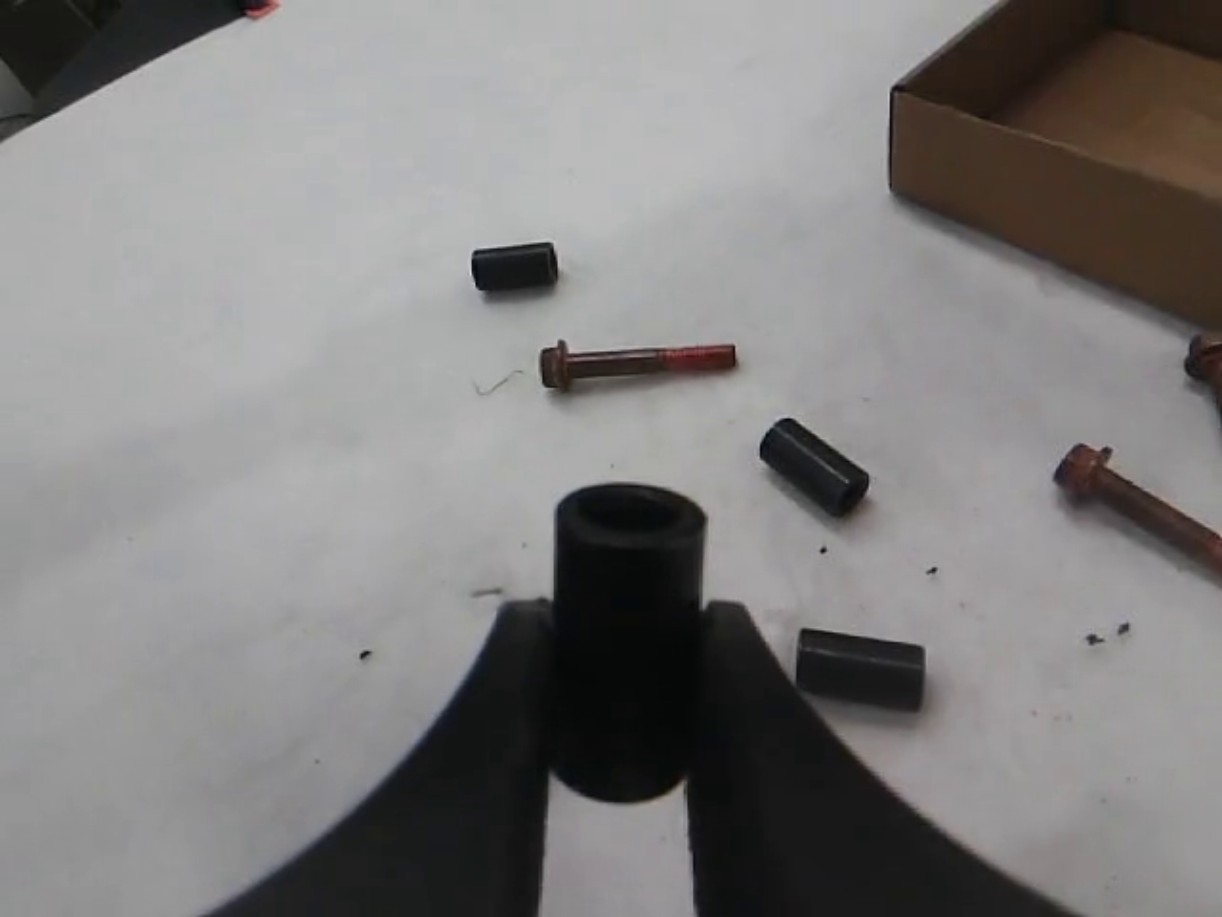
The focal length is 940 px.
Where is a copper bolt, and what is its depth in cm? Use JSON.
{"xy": [562, 367], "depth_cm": 34.9}
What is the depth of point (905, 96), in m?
0.36
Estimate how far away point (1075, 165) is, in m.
0.32
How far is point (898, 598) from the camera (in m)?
0.28
